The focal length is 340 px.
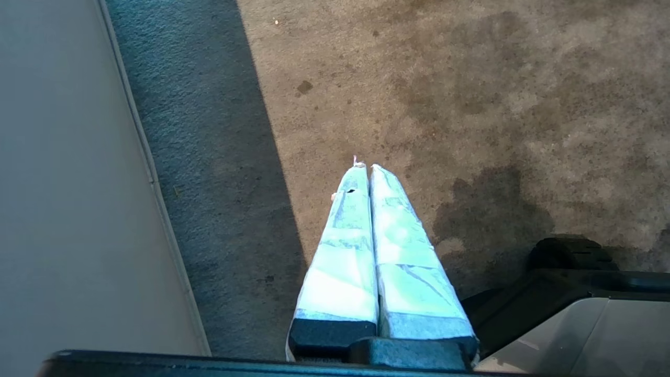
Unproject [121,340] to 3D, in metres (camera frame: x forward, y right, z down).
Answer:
(0.291, -0.185, 0.125)

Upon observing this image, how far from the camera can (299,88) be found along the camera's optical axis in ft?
1.812

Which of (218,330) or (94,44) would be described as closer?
(94,44)

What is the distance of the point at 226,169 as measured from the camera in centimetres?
57.5

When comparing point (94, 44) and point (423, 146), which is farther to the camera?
point (423, 146)

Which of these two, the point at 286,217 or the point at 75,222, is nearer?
the point at 75,222

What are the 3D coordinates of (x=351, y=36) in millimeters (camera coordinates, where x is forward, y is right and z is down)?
(538, 25, -252)

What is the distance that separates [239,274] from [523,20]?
626mm

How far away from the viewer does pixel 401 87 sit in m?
0.546

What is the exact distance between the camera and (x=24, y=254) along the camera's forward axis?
0.224 m

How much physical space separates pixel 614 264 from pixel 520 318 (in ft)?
0.671

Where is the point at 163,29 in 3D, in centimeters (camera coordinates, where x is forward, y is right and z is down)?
(54.5, -28.0, -26.9)

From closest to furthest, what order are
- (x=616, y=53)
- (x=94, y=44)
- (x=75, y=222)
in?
(x=75, y=222), (x=94, y=44), (x=616, y=53)

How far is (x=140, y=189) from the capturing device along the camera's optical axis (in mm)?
380

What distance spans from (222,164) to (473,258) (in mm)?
460

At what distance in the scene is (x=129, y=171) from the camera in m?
0.367

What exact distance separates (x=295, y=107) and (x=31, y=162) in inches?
14.50

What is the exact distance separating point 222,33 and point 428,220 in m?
0.456

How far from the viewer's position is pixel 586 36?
52.5cm

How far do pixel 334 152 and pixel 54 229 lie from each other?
388mm

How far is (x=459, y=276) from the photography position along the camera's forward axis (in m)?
0.588

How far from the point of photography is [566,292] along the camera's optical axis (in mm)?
345

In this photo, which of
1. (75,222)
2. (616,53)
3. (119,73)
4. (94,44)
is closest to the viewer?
(75,222)
